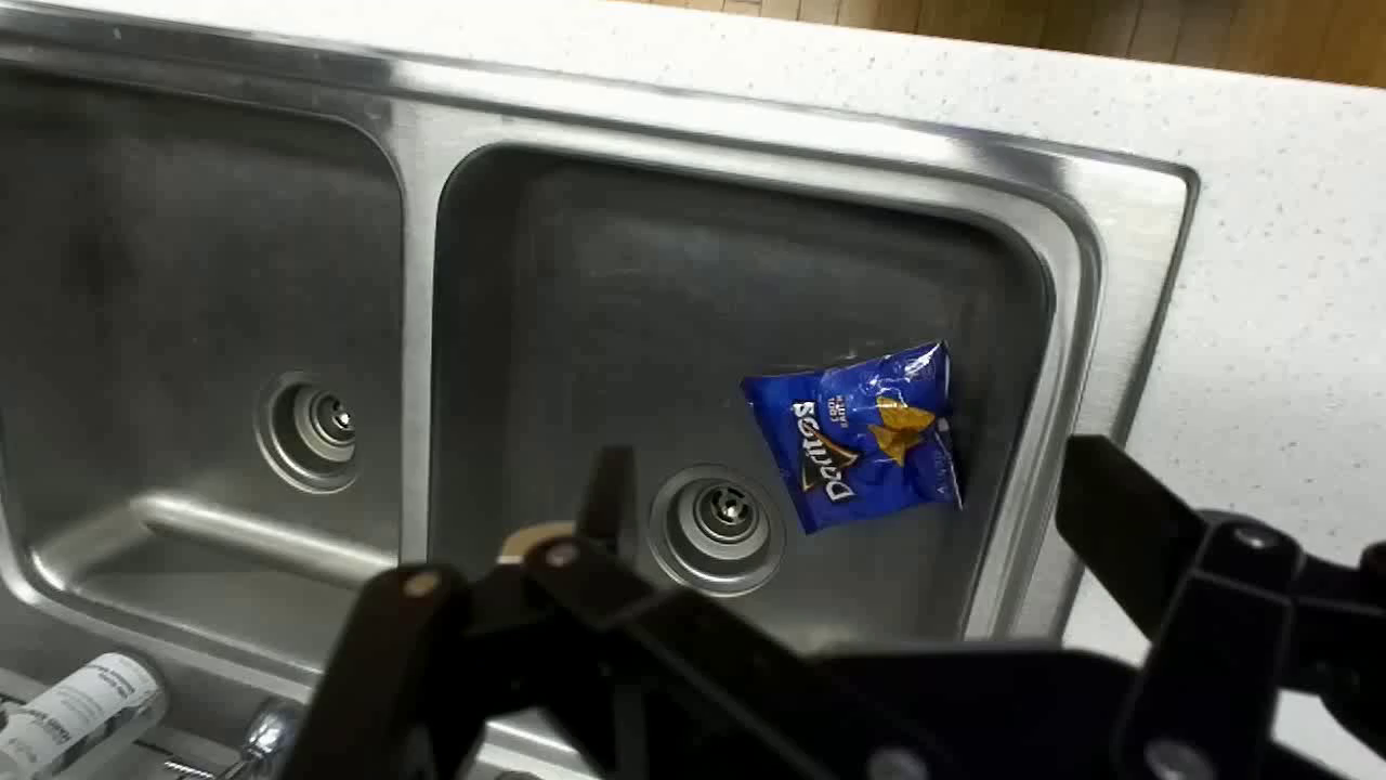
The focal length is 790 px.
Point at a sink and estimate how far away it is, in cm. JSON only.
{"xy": [1142, 205], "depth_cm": 38.0}
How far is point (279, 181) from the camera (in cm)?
64.9
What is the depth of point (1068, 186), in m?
0.39
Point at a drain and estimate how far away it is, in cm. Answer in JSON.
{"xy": [717, 529], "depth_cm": 66.9}
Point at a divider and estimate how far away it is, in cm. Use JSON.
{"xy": [416, 358], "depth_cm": 51.2}
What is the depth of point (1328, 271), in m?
0.37
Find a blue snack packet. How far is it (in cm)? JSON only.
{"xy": [857, 438], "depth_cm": 54.2}
